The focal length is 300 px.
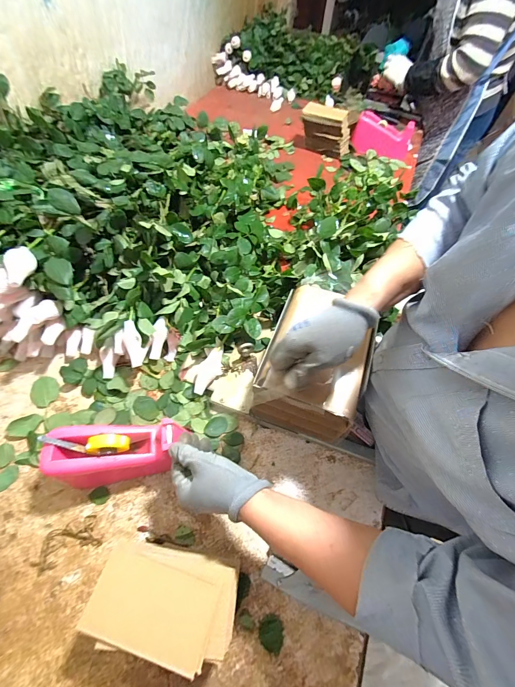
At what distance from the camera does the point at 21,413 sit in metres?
0.550

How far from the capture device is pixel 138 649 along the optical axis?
32.4 centimetres

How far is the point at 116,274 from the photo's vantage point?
25.11 inches

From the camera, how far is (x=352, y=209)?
688 mm

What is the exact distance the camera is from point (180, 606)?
0.346 metres

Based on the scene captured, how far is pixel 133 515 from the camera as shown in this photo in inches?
18.86

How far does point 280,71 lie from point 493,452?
178.7 cm

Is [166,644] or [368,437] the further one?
[368,437]

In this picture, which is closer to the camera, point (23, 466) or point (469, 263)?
point (469, 263)

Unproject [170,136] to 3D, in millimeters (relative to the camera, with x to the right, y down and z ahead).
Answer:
(-245, -581, 848)

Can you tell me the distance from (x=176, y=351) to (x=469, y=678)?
560 millimetres

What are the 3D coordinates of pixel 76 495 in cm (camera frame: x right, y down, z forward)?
(-29.4, 24.7, 49.0)

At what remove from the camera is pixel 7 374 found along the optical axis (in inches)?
23.16

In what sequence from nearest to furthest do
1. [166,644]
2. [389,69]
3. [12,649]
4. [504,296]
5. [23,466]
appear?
[504,296] → [166,644] → [12,649] → [23,466] → [389,69]

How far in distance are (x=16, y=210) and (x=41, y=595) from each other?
62.1cm

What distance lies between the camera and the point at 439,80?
41.95 inches

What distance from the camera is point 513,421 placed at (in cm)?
18.9

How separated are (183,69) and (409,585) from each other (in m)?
1.651

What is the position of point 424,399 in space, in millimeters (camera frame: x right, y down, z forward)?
(162, 55, 292)

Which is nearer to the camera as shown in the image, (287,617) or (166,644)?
(166,644)

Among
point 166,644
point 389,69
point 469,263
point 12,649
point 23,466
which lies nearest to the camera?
point 469,263

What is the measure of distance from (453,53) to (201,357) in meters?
1.306

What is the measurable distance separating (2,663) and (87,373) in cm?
40.7
